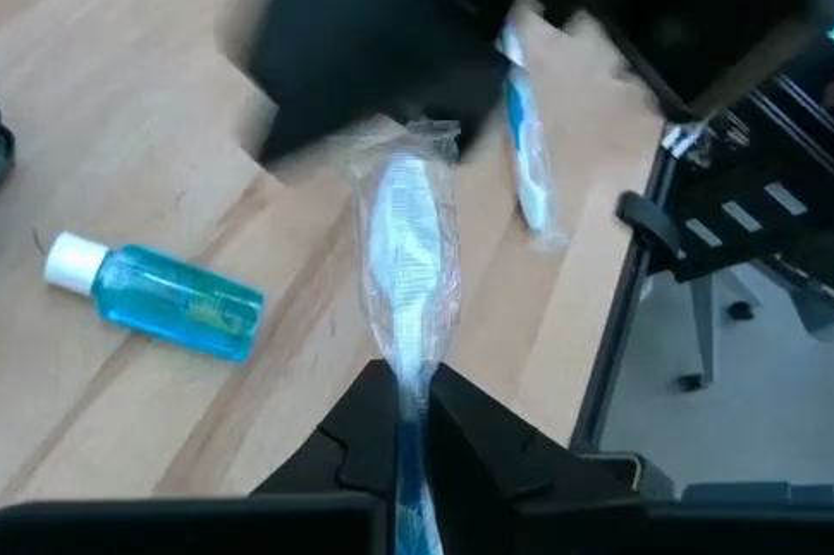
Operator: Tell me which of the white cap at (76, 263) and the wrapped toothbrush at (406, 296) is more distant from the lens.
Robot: the white cap
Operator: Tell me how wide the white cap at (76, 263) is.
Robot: 2.0 centimetres
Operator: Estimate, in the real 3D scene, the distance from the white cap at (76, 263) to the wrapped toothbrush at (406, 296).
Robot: 17.1 centimetres
